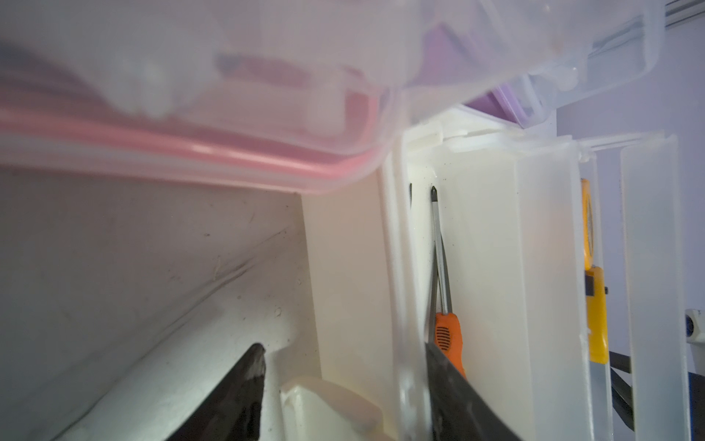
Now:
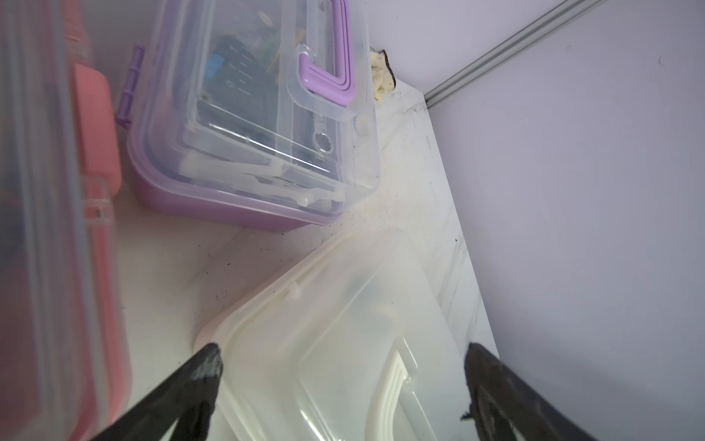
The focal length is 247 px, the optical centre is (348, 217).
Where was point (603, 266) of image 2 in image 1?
out of view
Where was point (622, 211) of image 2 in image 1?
out of view
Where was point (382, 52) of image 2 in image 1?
out of view
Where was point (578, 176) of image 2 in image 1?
out of view
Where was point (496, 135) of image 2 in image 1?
[640, 112]
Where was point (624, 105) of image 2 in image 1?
out of view
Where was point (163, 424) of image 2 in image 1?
on the gripper
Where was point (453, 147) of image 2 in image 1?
[571, 120]
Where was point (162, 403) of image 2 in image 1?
on the gripper
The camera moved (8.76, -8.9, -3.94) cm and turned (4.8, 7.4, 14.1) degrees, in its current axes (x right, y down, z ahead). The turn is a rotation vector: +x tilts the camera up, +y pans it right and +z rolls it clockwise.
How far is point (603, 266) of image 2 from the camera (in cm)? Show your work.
In image 1: out of view, so can't triangulate
Depth ~ 50.7 cm
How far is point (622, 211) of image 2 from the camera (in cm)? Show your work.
In image 1: out of view, so can't triangulate
Depth ~ 48.7 cm
